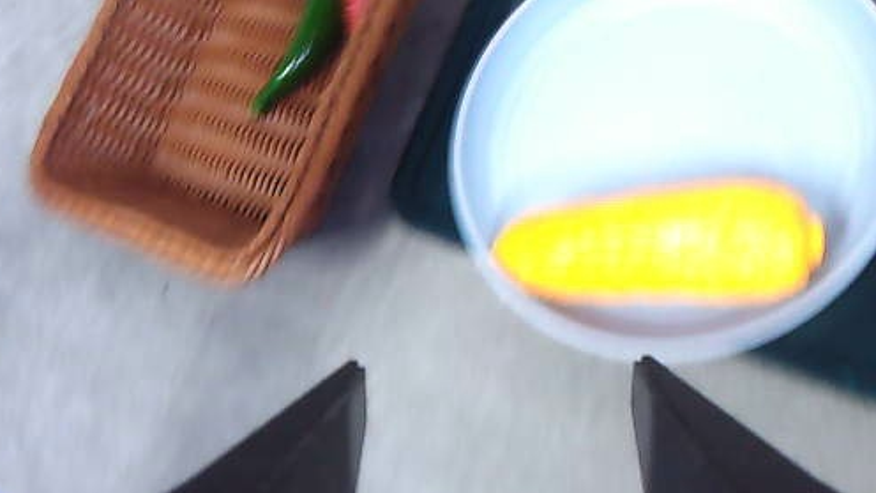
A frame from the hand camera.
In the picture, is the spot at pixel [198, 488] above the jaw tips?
no
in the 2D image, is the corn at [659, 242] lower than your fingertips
no
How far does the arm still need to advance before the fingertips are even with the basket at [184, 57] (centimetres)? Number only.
39.8
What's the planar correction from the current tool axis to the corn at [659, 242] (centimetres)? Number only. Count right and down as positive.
[6.4, 6.0]
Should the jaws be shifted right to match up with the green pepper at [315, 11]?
no
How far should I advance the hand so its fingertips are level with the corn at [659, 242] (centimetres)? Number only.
18.3
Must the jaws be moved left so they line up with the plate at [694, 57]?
no
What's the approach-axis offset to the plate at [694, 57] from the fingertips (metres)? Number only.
0.273
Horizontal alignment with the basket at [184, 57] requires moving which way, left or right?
left
